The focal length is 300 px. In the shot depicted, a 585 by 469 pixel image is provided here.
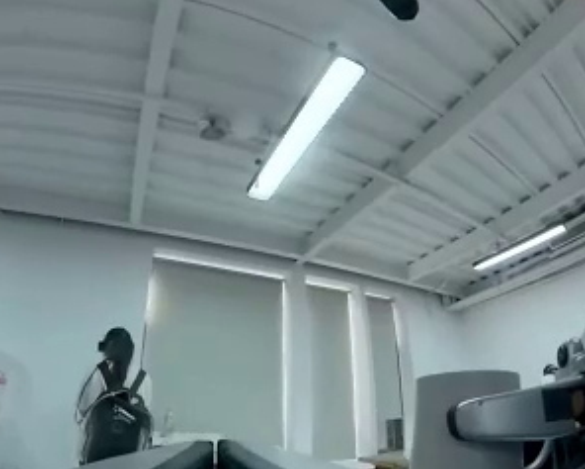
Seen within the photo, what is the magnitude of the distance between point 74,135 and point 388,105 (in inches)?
98.99

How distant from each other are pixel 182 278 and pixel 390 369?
3.253 m

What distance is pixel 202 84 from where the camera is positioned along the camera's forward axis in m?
1.981

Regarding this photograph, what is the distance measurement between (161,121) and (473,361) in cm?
594.9

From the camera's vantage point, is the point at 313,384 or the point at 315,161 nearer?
the point at 315,161

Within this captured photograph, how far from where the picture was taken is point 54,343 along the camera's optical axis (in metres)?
2.071

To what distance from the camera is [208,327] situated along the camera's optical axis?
305.3 cm

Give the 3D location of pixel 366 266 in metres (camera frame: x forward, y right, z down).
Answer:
(4.301, 1.052, 0.427)

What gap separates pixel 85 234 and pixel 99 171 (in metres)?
0.778

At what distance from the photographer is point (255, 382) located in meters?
3.038

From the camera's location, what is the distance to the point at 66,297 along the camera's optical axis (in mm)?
2328

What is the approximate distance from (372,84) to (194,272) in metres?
2.540

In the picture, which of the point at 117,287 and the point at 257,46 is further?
the point at 117,287

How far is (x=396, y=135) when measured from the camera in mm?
2595

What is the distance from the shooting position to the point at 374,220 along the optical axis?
3.644 m

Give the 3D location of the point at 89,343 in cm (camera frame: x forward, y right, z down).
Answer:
(226.0, -189.7, 99.4)

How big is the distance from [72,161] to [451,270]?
5.355m

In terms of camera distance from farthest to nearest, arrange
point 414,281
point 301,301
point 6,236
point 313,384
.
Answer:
point 414,281, point 301,301, point 313,384, point 6,236

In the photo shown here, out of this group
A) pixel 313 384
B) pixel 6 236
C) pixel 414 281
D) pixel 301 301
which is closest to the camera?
pixel 6 236

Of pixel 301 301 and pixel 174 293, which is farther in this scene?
pixel 301 301

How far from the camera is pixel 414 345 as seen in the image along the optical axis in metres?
4.498

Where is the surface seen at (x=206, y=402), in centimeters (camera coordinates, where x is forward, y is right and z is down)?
(264.5, -82.7, 171.8)

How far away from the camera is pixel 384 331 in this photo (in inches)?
174.32
